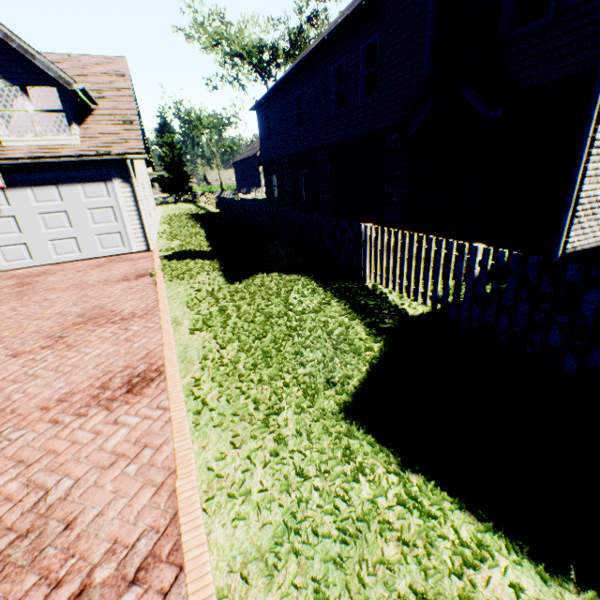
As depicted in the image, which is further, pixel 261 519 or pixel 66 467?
pixel 66 467

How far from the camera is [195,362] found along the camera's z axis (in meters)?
4.73

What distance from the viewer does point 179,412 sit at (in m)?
3.73

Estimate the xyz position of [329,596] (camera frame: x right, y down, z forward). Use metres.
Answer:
(0.22, 2.19, 2.21)

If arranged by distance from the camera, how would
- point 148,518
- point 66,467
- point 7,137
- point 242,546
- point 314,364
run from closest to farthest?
point 242,546, point 148,518, point 66,467, point 314,364, point 7,137

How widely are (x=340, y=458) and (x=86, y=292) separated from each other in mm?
8059

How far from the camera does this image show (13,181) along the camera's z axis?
9.88 m

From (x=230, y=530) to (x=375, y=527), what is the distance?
1267mm

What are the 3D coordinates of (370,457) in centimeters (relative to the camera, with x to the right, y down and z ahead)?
(75, 165, 316)

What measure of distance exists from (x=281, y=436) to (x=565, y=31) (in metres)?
7.96

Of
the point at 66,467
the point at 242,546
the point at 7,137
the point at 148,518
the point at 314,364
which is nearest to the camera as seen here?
the point at 242,546

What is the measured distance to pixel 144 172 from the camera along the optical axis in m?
16.7

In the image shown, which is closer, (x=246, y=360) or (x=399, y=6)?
(x=246, y=360)

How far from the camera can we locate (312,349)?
474cm

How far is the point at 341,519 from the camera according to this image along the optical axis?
8.48 feet

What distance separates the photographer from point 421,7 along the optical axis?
297 inches

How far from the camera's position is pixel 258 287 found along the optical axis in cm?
717

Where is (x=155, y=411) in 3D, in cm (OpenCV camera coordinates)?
(-184, 141, 381)

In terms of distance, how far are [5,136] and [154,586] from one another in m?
13.3

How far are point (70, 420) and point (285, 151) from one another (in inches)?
683

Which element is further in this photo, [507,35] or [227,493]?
[507,35]

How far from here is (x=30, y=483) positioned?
3014 millimetres

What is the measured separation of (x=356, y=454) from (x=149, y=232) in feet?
38.2
